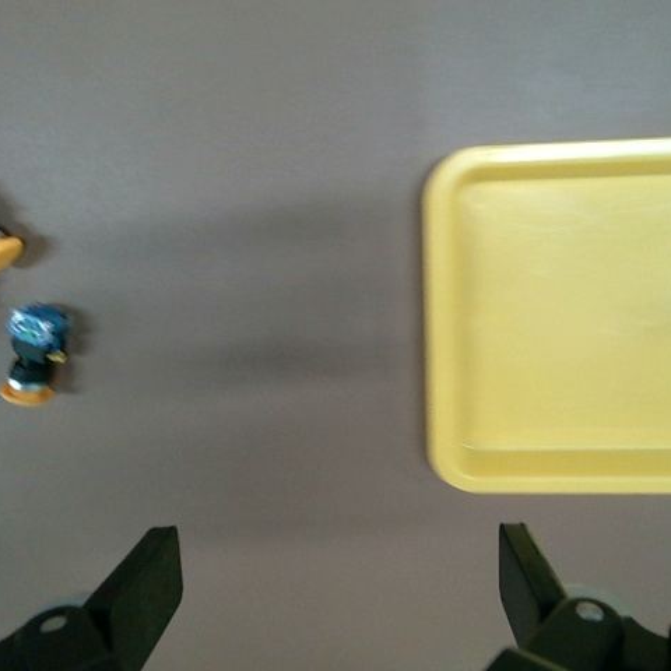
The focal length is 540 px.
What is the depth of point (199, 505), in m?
0.489
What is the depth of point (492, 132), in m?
0.376
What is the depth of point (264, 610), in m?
0.518
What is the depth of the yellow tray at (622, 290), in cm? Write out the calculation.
Real size ≈ 25.9 cm
Edges: (622, 141), (622, 491)
Size in the image = 491 − 141 = 350 px
Distance from the camera = focal length × real size ÷ size in the image = 540 × 25.9 ÷ 350 = 40.0 cm
